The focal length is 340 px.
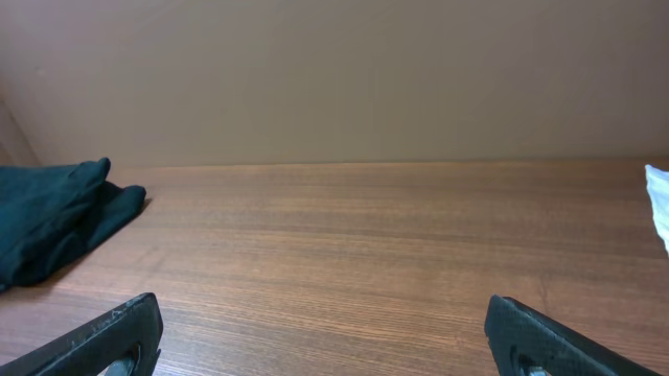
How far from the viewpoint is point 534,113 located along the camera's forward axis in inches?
20.73

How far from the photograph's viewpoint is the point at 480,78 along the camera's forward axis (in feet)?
1.715

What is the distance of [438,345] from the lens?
0.283 m

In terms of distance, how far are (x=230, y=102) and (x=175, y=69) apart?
0.413 ft

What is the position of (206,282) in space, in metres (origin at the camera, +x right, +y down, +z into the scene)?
(-0.146, 0.112, 0.395)

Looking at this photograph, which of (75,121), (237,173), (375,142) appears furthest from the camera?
(75,121)

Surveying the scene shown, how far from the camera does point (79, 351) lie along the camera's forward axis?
6.4 centimetres

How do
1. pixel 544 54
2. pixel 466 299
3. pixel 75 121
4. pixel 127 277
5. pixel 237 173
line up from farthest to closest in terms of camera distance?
1. pixel 75 121
2. pixel 237 173
3. pixel 544 54
4. pixel 127 277
5. pixel 466 299

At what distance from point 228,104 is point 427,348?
0.559 m

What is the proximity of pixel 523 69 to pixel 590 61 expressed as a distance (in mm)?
84

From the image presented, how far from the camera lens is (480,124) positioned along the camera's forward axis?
0.556 meters

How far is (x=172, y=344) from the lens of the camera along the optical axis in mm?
322

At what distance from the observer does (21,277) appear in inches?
16.23

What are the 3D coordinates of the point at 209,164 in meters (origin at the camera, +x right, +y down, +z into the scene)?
(-0.270, -0.050, 0.751)

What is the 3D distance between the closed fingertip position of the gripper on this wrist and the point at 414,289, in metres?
0.271

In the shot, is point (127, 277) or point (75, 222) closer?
point (127, 277)

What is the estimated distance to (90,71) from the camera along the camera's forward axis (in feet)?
2.343

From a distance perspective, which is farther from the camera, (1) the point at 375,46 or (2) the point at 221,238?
(1) the point at 375,46

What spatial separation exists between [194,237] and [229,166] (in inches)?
10.30

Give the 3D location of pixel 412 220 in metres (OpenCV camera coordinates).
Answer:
(0.108, 0.045, 0.452)

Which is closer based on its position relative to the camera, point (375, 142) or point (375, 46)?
point (375, 46)

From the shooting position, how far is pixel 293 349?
29.9 centimetres

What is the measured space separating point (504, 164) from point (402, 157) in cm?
16.8

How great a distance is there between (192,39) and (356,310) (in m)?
0.559

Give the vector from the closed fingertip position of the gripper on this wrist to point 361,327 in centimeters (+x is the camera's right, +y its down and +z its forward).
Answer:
(2.7, 9.4, 21.5)

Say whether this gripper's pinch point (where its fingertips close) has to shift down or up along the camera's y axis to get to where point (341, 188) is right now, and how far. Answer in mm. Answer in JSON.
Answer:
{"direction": "up", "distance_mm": 32}

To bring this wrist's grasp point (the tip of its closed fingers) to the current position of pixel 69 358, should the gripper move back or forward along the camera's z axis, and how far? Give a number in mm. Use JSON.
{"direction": "back", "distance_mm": 33}
